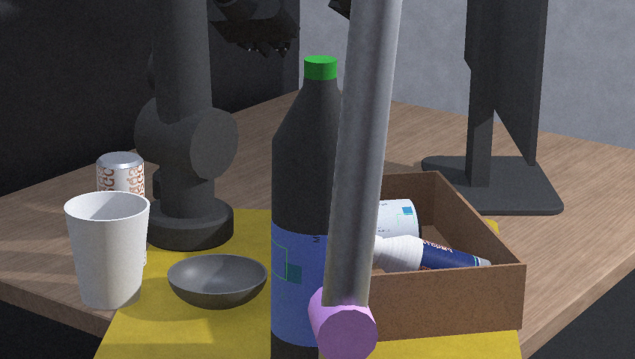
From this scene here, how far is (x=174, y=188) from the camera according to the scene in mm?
1521

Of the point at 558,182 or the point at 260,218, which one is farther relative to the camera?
the point at 558,182

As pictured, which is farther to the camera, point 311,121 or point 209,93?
point 209,93

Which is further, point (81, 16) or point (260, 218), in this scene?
point (81, 16)

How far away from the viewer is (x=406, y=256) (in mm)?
1344

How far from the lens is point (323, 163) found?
114.9cm

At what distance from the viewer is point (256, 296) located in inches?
55.51

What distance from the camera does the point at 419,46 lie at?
14.490 ft

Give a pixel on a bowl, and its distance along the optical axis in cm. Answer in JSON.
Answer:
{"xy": [217, 280], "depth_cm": 143.0}

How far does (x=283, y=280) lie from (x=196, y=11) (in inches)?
15.47

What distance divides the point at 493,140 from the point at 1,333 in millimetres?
792

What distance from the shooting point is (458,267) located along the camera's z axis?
1.356 metres

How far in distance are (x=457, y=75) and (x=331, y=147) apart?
3.311 meters

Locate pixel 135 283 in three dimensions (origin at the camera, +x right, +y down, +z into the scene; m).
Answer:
(-0.197, 0.112, 1.377)

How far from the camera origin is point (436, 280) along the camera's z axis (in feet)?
4.273

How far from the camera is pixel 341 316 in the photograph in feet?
3.610

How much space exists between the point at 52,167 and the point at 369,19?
2.973 feet

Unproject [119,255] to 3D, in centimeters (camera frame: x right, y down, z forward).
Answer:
(-21.0, 8.0, 134.5)
